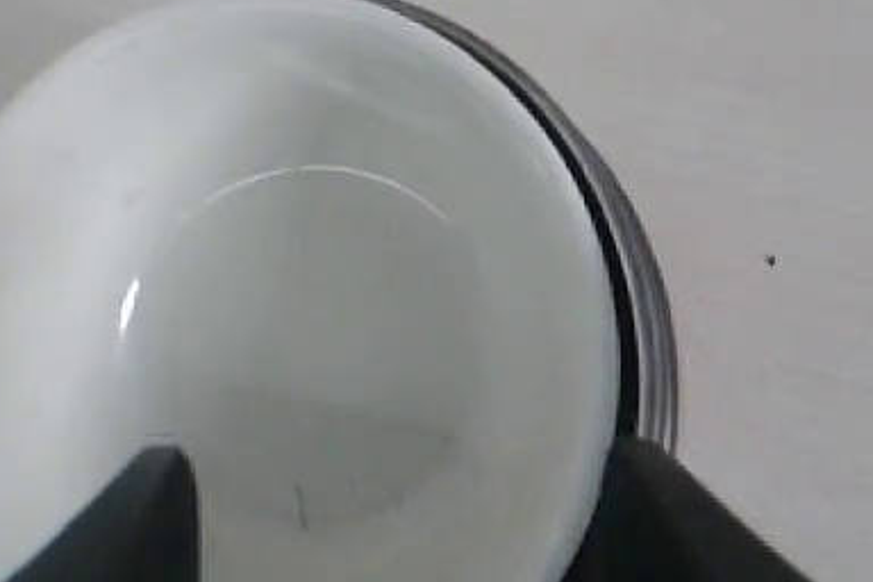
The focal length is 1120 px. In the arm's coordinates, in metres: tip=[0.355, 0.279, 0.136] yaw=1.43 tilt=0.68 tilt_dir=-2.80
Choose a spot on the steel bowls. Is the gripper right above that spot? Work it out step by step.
Steel bowls: pixel (658, 342)
Going straight down, the gripper lands at: (525, 517)
Error right in the picture ~ 0.013 m
Error up in the picture ~ 0.037 m
Picture right, in the arm's axes = (cos(yaw), sin(yaw)) = (cos(1.43), sin(1.43)) = (0.140, 0.990)
Picture up, in the arm's axes = (-sin(yaw), cos(yaw)) = (-0.990, 0.140)
Move = error right * picture right + error up * picture up = 0.013 * (0.140, 0.990) + 0.037 * (-0.990, 0.140) = (-0.035, 0.018) m
Target = tip + move = (0.355, 0.279) + (-0.035, 0.018) = (0.320, 0.297) m
Length of the move = sqrt((-0.035)**2 + 0.018**2) = 0.039 m
Lined up (within 0.02 m)? 0.039 >= 0.02, so no
